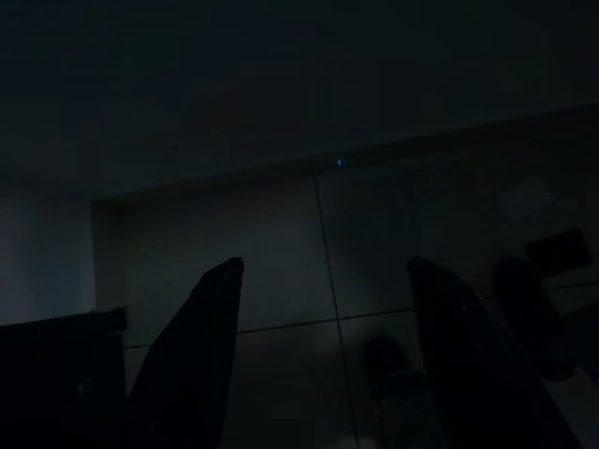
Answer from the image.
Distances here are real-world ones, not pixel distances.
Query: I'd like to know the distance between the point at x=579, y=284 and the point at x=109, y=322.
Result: Approx. 797mm
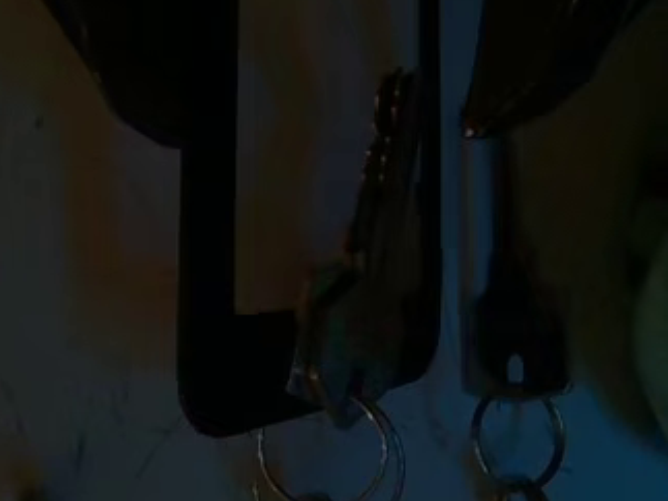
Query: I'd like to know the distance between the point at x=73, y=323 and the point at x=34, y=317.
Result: Approx. 6mm
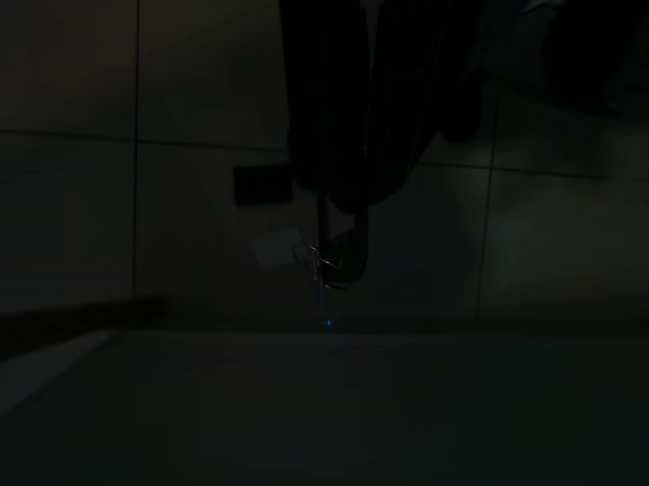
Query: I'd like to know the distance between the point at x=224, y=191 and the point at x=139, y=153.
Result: Approx. 152mm
